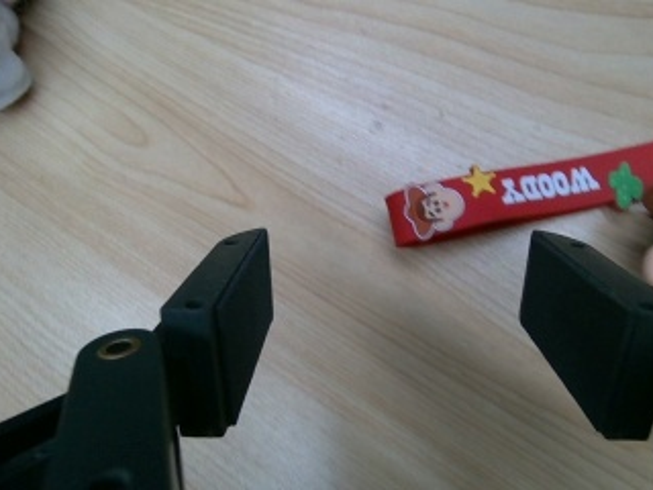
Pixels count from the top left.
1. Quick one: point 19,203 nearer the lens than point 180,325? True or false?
False.
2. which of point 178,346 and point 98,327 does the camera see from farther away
point 98,327
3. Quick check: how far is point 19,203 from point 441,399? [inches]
7
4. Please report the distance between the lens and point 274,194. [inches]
6
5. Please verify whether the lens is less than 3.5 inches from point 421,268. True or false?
False.
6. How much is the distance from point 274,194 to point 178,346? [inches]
4
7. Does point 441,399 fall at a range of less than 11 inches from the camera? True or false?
True.
